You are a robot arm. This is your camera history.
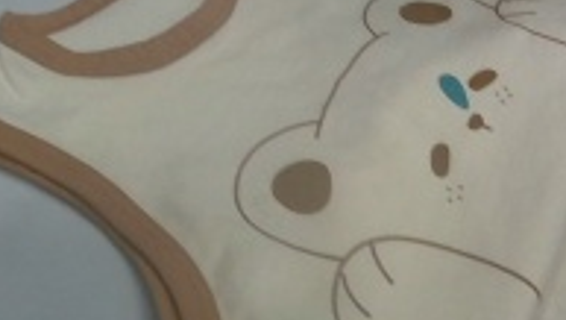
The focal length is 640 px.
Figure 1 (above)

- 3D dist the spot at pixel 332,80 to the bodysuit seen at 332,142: 3 cm
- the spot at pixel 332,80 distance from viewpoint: 26 cm
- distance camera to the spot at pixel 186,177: 23 cm
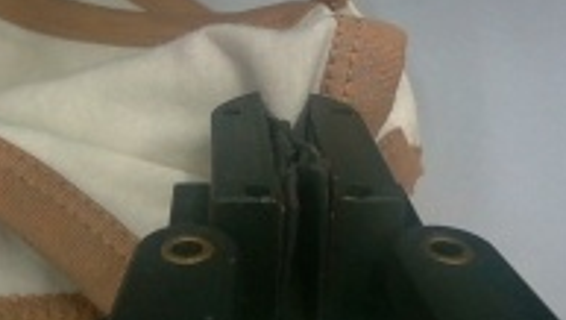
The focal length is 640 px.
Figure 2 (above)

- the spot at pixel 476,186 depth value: 17 cm
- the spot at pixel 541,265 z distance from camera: 16 cm
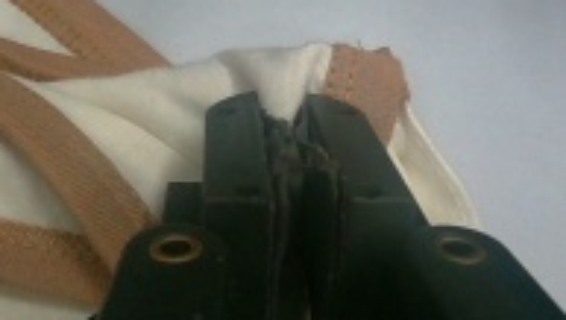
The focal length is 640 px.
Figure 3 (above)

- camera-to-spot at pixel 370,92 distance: 10 cm
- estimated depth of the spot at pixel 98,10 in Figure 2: 19 cm
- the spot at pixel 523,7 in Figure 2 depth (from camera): 19 cm
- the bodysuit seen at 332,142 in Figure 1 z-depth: 24 cm
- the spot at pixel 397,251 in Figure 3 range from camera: 8 cm
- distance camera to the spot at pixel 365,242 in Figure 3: 8 cm
